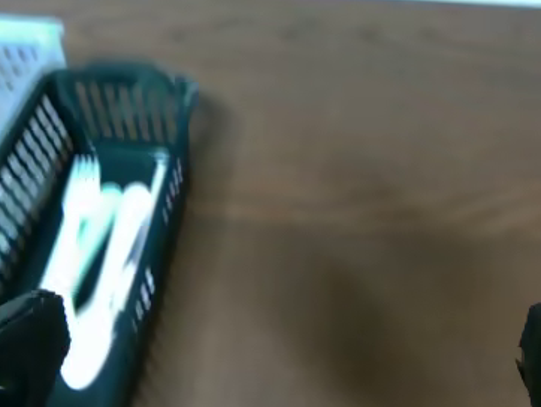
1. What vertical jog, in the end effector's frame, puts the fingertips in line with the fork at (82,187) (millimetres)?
down: 124 millimetres
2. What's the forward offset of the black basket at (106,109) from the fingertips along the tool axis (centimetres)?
32.4 centimetres
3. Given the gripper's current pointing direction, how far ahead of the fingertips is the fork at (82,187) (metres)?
0.293 metres
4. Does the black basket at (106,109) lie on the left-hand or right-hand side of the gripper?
left
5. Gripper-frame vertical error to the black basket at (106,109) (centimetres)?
down: 6.4 centimetres
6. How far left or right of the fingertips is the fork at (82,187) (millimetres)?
left: 179 millimetres
